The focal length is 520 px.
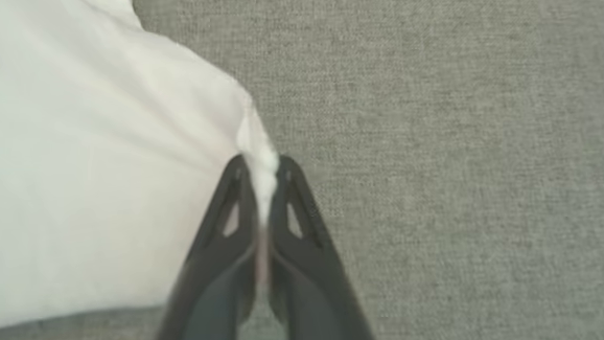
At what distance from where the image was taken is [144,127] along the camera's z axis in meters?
0.14

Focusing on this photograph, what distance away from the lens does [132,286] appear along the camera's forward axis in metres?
0.13

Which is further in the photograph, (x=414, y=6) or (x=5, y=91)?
(x=414, y=6)

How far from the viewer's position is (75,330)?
0.432 feet

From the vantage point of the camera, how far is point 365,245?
0.15 metres

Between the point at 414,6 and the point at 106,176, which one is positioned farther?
the point at 414,6

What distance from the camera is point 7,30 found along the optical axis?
0.457 ft

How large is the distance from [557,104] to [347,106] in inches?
2.61

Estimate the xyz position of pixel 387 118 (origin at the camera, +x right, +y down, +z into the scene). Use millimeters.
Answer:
(25, -16, 159)

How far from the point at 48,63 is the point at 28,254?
54 millimetres

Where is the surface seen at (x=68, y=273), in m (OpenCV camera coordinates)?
(-0.061, 0.027, 0.131)

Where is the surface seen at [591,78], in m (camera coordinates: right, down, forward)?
(0.092, -0.030, 0.173)

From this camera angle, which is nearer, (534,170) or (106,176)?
(106,176)

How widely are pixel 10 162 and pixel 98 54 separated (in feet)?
0.13

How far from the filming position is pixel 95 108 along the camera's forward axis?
138 millimetres

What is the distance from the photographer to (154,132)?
0.14 m

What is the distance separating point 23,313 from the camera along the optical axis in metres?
0.13

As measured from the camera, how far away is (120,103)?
0.14 m

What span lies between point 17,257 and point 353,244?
9.1cm

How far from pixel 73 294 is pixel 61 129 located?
0.04 meters

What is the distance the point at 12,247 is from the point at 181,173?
49 mm
